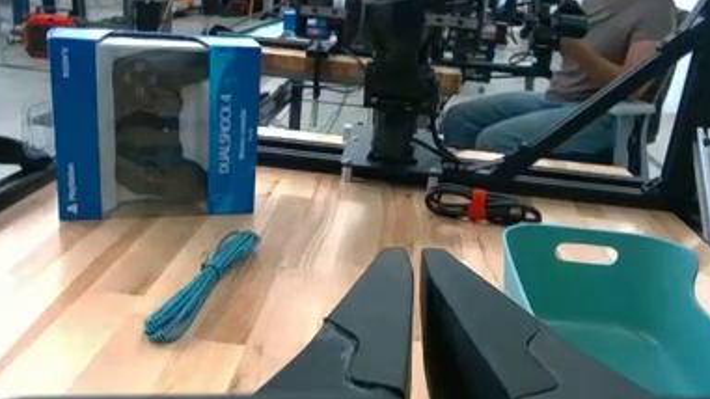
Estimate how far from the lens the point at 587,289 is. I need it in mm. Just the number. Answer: 454
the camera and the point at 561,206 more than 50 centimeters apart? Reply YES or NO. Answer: YES
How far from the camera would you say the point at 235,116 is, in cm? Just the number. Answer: 57.0
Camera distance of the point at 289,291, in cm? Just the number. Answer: 47.8
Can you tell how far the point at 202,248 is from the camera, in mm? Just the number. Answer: 531
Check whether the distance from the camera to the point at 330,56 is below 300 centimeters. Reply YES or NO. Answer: YES
